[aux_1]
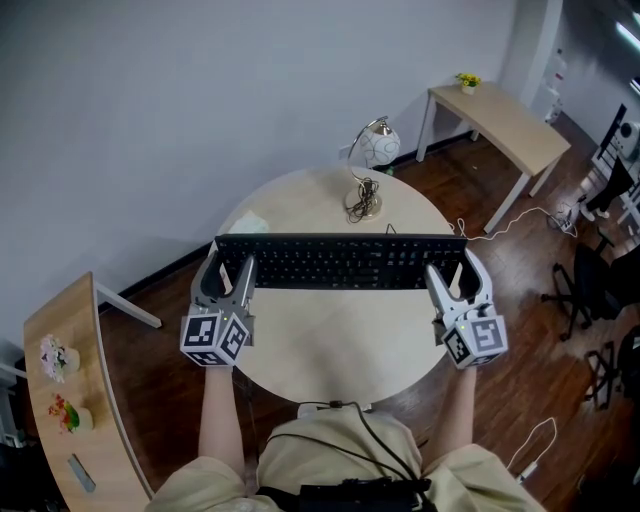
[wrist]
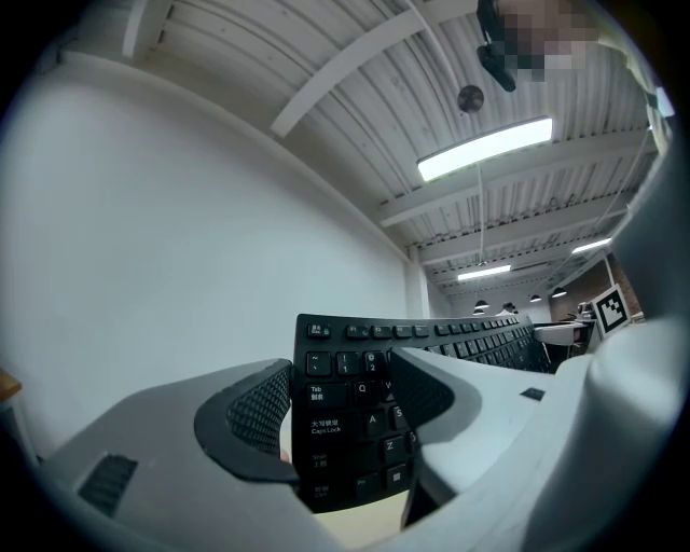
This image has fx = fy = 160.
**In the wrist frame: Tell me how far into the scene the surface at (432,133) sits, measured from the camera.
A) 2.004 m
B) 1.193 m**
B)

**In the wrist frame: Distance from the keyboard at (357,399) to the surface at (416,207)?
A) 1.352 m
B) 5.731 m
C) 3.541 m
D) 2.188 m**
D)

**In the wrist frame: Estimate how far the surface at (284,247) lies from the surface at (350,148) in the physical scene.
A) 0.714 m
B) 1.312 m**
B)

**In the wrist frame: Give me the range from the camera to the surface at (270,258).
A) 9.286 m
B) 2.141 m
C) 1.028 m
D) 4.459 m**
C)

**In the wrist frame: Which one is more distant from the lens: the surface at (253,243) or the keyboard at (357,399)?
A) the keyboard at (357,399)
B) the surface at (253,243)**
B)

